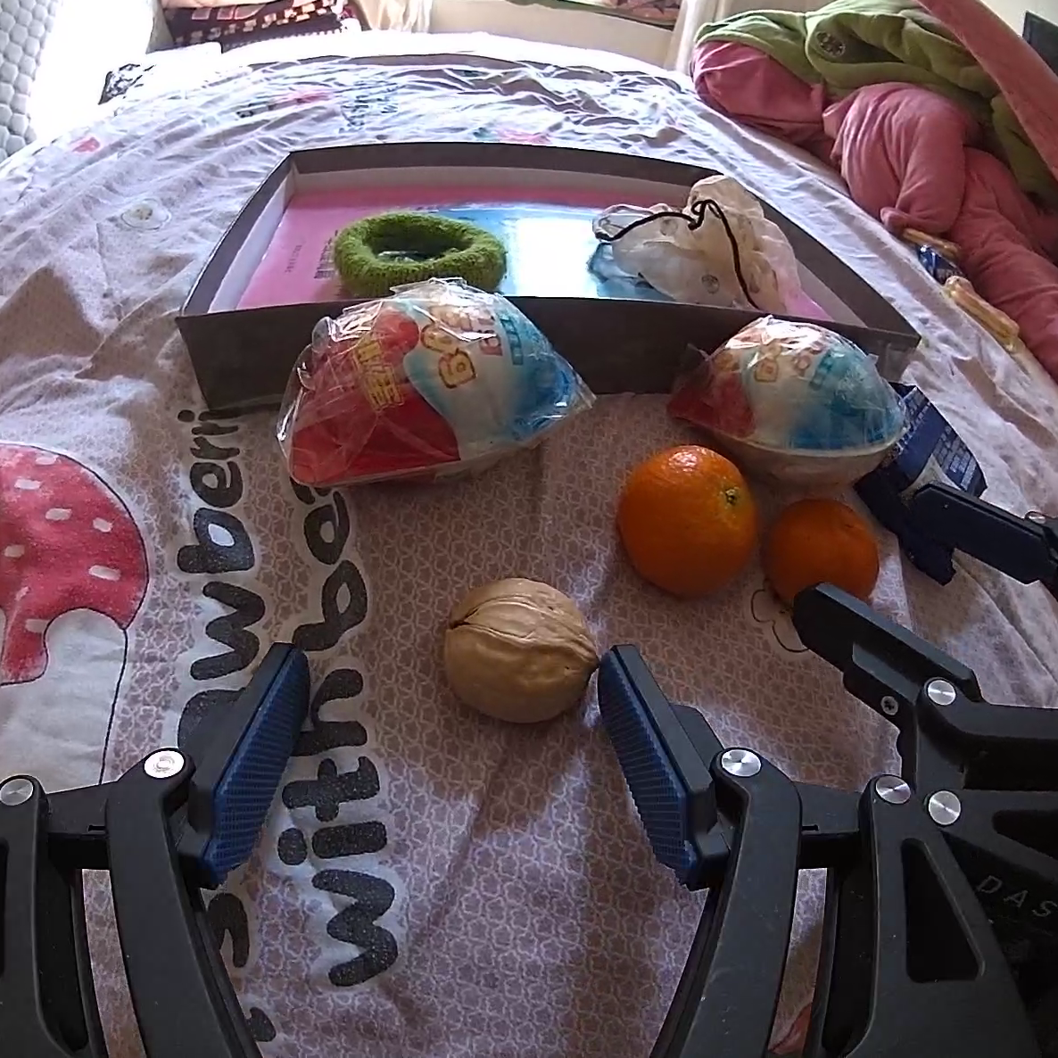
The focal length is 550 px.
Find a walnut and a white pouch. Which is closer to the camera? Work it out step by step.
Walnut: at (521, 650), depth ≈ 10.8 cm
White pouch: at (705, 241), depth ≈ 19.8 cm
Compare the depths: 10.8 < 19.8
Answer: walnut
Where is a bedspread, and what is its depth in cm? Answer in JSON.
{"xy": [20, 362], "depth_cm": 19.5}
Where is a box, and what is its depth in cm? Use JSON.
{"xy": [334, 358], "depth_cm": 12.2}
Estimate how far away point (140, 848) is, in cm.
5.3
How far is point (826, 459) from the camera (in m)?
0.123
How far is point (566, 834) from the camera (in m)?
0.099
